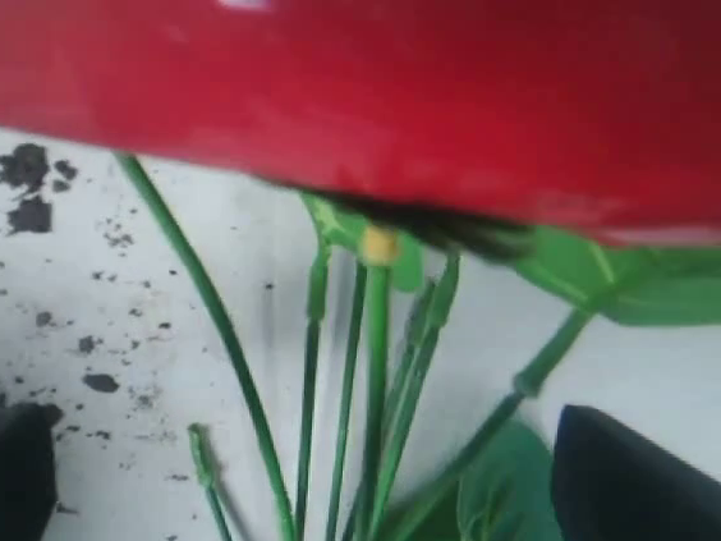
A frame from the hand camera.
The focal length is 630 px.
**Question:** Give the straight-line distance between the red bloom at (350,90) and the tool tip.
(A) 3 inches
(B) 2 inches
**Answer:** (A) 3 inches

